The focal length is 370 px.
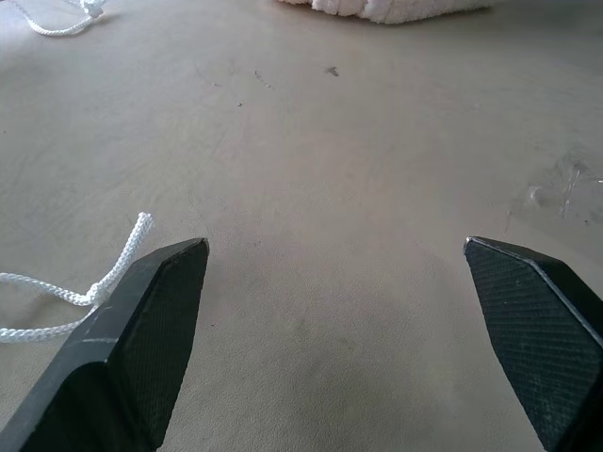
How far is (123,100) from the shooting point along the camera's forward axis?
0.555 ft

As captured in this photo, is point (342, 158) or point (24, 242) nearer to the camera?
point (24, 242)

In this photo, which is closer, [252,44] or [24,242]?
[24,242]

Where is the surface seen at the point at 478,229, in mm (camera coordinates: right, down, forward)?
(65, 0, 137)

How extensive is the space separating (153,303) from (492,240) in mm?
82

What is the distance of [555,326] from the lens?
0.07 metres

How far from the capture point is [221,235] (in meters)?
0.13

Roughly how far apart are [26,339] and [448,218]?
14.1 centimetres

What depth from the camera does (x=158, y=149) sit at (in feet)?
0.50

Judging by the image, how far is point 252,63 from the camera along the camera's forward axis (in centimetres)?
19.3

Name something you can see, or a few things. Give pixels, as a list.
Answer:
- towel (396, 8)

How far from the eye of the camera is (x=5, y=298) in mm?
109

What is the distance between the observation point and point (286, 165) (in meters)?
0.15

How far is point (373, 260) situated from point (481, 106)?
0.11 meters

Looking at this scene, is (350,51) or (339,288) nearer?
(339,288)

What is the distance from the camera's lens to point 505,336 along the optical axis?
0.270ft

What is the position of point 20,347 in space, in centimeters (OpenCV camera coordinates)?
(-7.8, 3.3, 10.1)

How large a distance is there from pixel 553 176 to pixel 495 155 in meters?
0.02
